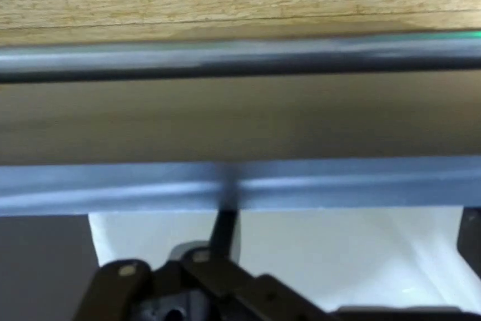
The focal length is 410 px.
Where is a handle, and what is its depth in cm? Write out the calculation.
Location: (269, 58)
Edges: (268, 40), (269, 75)
Apparent size = √((269 − 268)² + (75 − 40)²) = 35 px
Actual size ≈ 1.3 cm
Depth = focal length × actual size / apparent size = 410 × 1.3 / 35 = 15.2 cm
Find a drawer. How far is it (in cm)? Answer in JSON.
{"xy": [269, 135], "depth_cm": 15.4}
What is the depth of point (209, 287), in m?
0.101
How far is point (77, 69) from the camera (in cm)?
16.5
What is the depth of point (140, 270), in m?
0.106
